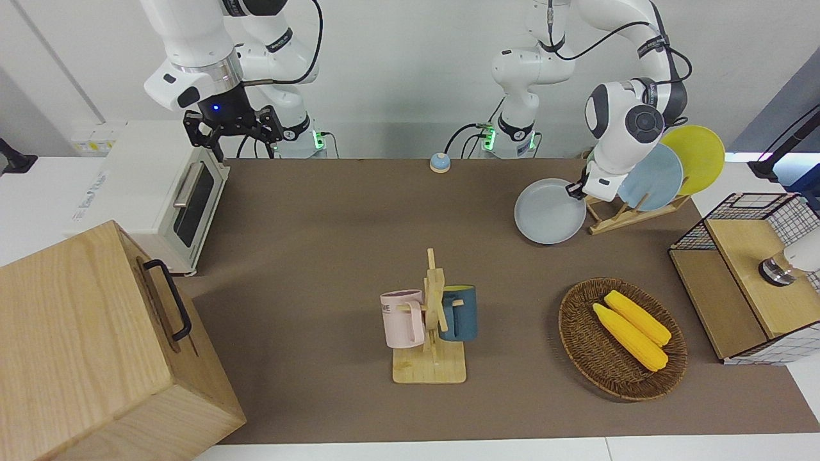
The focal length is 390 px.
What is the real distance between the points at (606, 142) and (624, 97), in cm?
8.8
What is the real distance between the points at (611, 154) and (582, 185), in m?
0.168
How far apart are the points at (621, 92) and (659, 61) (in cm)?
11.4
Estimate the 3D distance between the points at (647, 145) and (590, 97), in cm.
16.3
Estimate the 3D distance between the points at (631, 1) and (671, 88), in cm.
18.9
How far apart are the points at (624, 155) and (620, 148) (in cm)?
2.0
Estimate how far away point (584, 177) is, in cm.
91.7
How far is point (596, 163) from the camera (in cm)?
83.9
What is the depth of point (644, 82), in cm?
77.6
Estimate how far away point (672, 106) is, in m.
0.769
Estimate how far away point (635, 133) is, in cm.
71.5
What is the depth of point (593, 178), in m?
0.844
